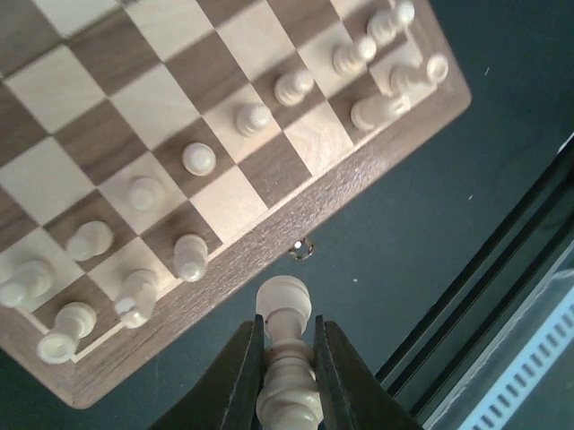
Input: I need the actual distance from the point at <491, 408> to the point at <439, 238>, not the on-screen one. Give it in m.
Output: 0.158
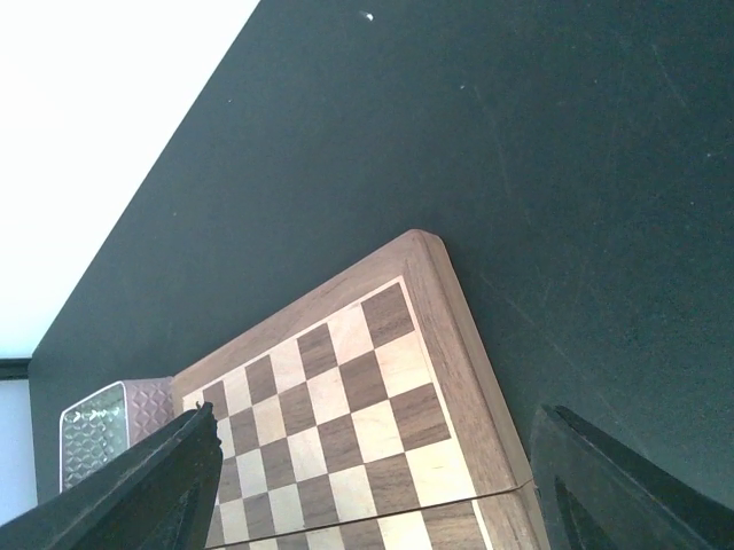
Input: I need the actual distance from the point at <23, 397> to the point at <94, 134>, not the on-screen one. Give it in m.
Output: 0.553
